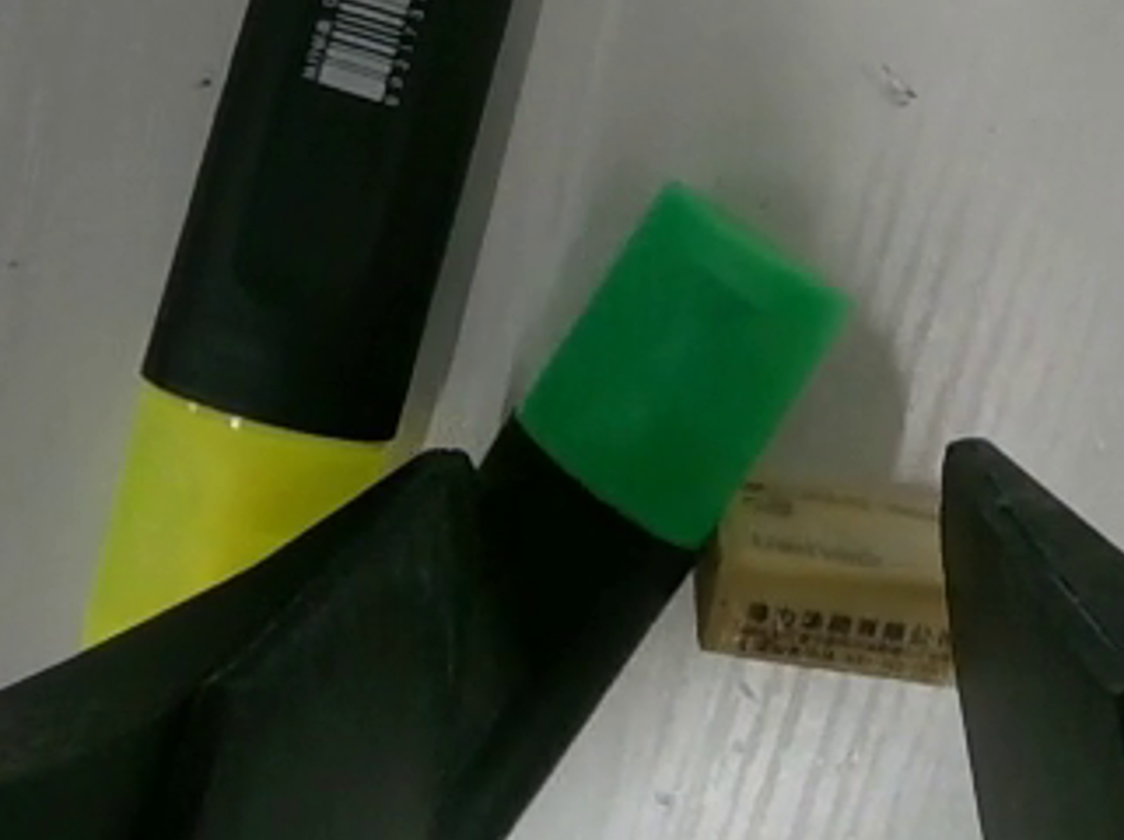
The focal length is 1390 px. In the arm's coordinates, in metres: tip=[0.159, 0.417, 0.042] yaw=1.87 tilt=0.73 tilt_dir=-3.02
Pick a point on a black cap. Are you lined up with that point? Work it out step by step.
Black cap: at (351, 113)
Where the gripper would land if lowered vertically: (707, 475)
Gap right in the image ≈ -0.035 m
Gap up in the image ≈ 0.039 m
Image right, in the arm's axes = (cos(yaw), sin(yaw)) = (cos(1.87), sin(1.87)) = (-0.295, 0.956)
Image up, in the arm's axes = (-sin(yaw), cos(yaw)) = (-0.956, -0.295)
Move = gap right * image right + gap up * image up = -0.035 * (-0.295, 0.956) + 0.039 * (-0.956, -0.295) = (-0.027, -0.045) m
Target = tip + move = (0.159, 0.417) + (-0.027, -0.045) = (0.132, 0.372) m
Length of the move = sqrt((-0.027)^2 + (-0.045)^2) = 0.052 m
Lined up (within 0.02 m)? 0.052 >= 0.02, so no
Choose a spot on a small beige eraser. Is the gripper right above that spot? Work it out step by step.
Small beige eraser: at (835, 589)
Where the gripper would land if lowered vertically: (707, 475)
Gap right in the image ≈ 0.013 m
Gap up in the image ≈ -0.012 m
Image right, in the arm's axes = (cos(yaw), sin(yaw)) = (cos(1.87), sin(1.87)) = (-0.295, 0.956)
Image up, in the arm's axes = (-sin(yaw), cos(yaw)) = (-0.956, -0.295)
Move = gap right * image right + gap up * image up = 0.013 * (-0.295, 0.956) + (-0.012) * (-0.956, -0.295) = (0.008, 0.016) m
Target = tip + move = (0.159, 0.417) + (0.008, 0.016) = (0.167, 0.433) m
Length of the move = sqrt(0.008^2 + 0.016^2) = 0.018 m
Lined up (within 0.02 m)? 0.018 < 0.02, so yes
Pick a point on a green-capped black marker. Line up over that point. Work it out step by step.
Green-capped black marker: at (684, 351)
Where the gripper would land if lowered vertically: (707, 475)
Gap right in the image ≈ -0.002 m
Gap up in the image ≈ 0.013 m
Image right, in the arm's axes = (cos(yaw), sin(yaw)) = (cos(1.87), sin(1.87)) = (-0.295, 0.956)
Image up, in the arm's axes = (-sin(yaw), cos(yaw)) = (-0.956, -0.295)
Move = gap right * image right + gap up * image up = -0.002 * (-0.295, 0.956) + 0.013 * (-0.956, -0.295) = (-0.012, -0.006) m
Target = tip + move = (0.159, 0.417) + (-0.012, -0.006) = (0.147, 0.411) m
Length of the move = sqrt((-0.012)^2 + (-0.006)^2) = 0.013 m
Lined up to begin with (within 0.02 m)? 0.013 < 0.02, so yes
